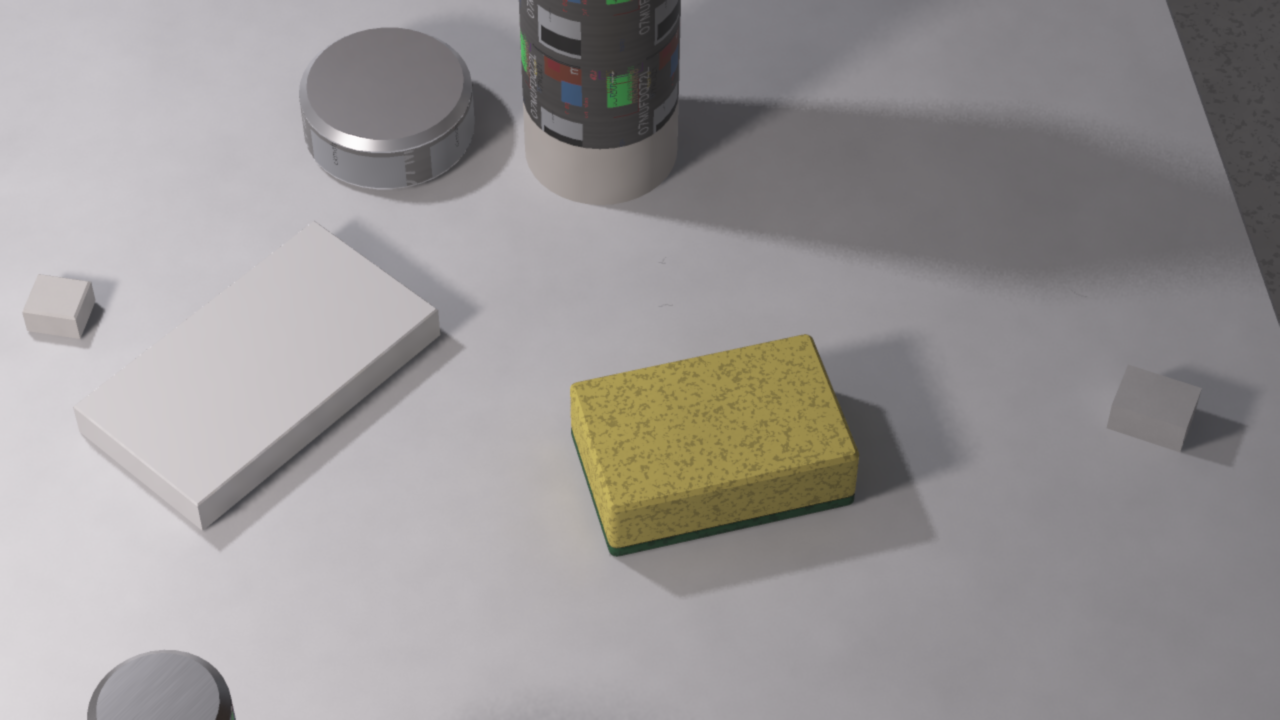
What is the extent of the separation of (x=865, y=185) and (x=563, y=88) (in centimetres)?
16.7

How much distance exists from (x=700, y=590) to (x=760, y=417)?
0.081 meters

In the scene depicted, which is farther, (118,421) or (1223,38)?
(1223,38)

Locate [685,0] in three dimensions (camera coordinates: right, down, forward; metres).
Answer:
(0.024, -0.188, 1.424)

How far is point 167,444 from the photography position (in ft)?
3.993

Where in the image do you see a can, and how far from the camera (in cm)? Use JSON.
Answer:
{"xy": [387, 108], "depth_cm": 132.6}

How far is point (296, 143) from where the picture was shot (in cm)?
135.9

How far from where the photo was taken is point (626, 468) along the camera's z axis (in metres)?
1.190

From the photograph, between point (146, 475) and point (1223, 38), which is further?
point (1223, 38)

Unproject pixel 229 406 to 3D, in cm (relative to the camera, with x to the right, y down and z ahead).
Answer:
(-18.5, 2.1, 123.1)

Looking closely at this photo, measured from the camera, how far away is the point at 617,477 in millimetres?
1186

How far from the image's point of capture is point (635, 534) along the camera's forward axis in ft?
3.917

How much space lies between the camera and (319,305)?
126.8 cm

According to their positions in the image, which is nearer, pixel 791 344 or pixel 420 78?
pixel 791 344

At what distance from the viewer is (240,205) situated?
133.3 centimetres

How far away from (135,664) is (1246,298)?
575mm

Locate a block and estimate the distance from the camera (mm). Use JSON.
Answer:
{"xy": [1153, 408], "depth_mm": 1235}

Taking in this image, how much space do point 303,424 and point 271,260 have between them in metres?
0.097

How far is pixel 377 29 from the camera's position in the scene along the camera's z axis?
1.360 meters
